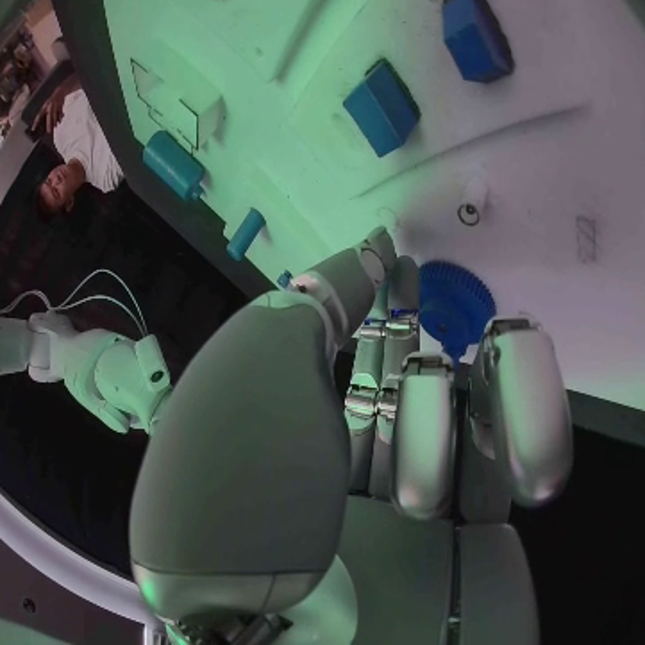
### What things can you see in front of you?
Blue blocks, cylinders, a toothed disc, robot hand, person

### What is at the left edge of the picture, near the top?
It is a person in a white shirt.

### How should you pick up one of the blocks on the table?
Grip it gently by two opposite sides and lift it straight up.

### the blue gear at pixel (x=454, y=302) vs pixel (x=317, y=145), which is further away
The blue gear at pixel (x=454, y=302)

### Pick the nearer of pixel (x=474, y=251) and pixel (x=461, y=143).
Pixel (x=461, y=143)

### Report the depth value at pixel (x=242, y=231).
Approx. 19.9cm

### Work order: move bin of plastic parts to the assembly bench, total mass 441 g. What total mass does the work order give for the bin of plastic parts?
441 g

### How far away from the viewer does pixel (x=122, y=395) sit?
Approx. 24.8cm

